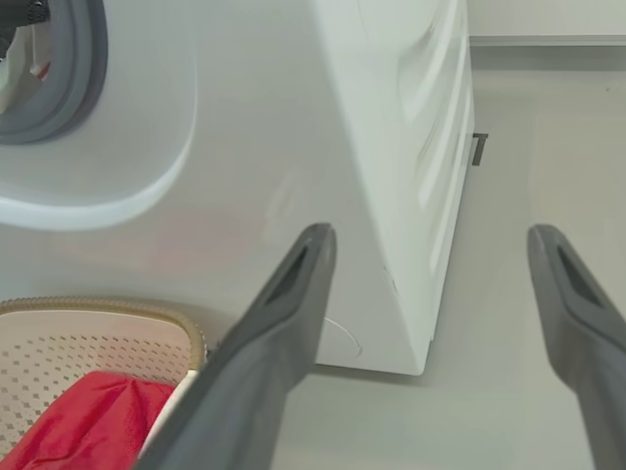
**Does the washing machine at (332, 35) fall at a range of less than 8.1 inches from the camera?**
no

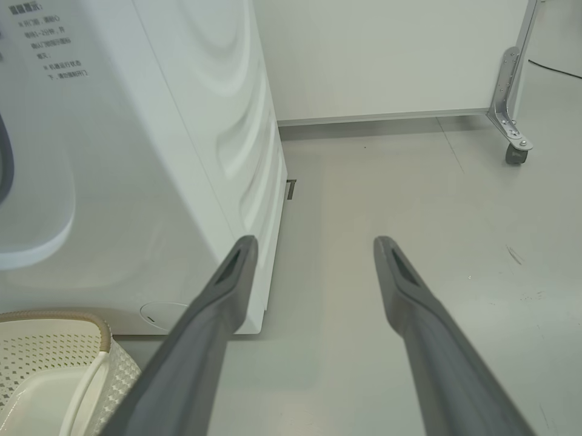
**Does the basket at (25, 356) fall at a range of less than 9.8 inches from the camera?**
no

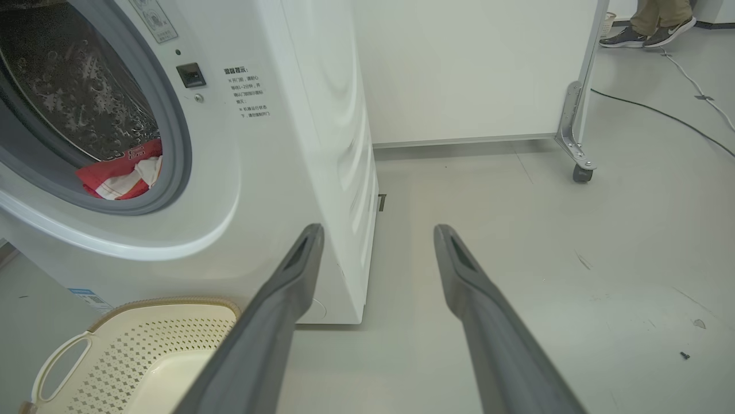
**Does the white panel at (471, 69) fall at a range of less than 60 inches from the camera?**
yes

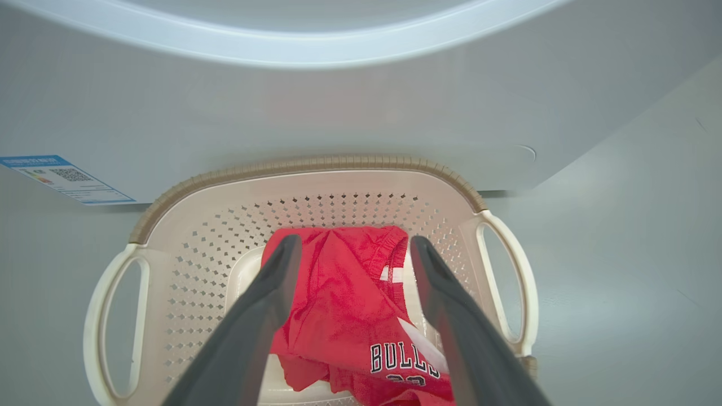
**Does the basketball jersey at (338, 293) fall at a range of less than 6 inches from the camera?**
no

